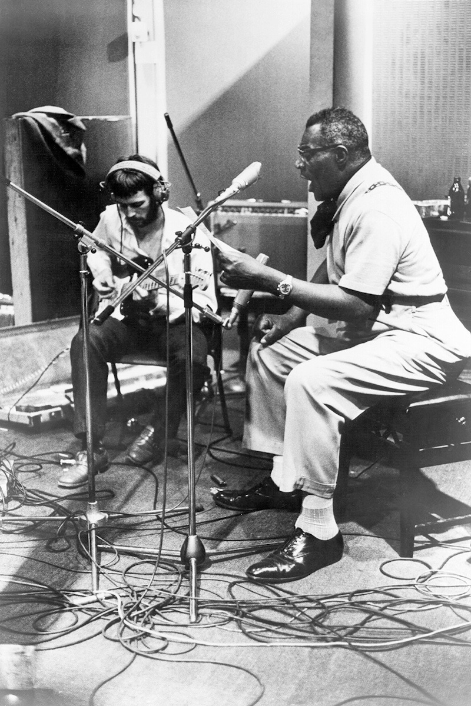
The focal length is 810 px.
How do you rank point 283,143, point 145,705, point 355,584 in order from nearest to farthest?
point 145,705 → point 355,584 → point 283,143

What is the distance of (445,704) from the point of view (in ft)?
6.71

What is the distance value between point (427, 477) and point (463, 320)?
1.06 m

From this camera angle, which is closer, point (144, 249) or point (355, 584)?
point (355, 584)

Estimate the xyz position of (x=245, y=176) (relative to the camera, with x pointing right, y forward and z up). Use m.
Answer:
(0.03, 2.34, 0.51)

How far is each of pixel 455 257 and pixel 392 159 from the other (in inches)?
27.5

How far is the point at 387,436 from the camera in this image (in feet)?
9.79

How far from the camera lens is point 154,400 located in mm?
4496

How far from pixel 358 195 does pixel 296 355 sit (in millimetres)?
677

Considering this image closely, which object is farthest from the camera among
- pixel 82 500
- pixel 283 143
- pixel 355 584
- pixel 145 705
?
pixel 283 143

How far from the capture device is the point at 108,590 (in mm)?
2629

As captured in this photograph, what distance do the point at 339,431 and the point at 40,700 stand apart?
126 cm

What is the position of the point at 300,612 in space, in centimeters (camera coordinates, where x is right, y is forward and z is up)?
(20, 252, -80)

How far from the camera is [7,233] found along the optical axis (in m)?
4.65

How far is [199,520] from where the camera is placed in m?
3.26

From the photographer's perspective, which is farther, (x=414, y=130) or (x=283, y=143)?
(x=283, y=143)

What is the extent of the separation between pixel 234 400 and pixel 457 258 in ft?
5.16

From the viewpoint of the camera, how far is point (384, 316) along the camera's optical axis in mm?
3018

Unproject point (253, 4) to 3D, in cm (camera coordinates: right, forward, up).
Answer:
(11, 517, 222)

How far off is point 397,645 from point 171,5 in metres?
4.36

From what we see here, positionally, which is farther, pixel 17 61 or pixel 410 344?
pixel 17 61

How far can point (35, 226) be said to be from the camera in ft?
15.3

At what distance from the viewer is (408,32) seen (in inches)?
171
